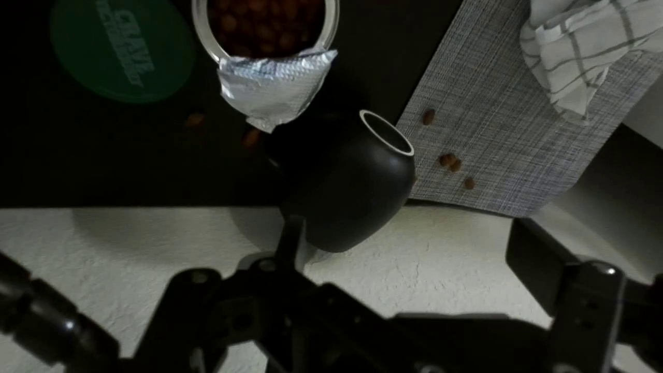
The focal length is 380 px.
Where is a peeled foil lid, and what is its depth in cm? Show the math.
Location: (270, 87)
Opposite edges: (223, 97), (319, 88)
Apparent size = sqrt((319 - 223)^2 + (97 - 88)^2) = 96 px
Real size: about 6.2 cm
Distance from the camera = focal length * real size / apparent size = 380 * 6.2 / 96 = 24.5 cm
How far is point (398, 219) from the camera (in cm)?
45.1
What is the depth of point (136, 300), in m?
0.288
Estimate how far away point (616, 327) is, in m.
0.084
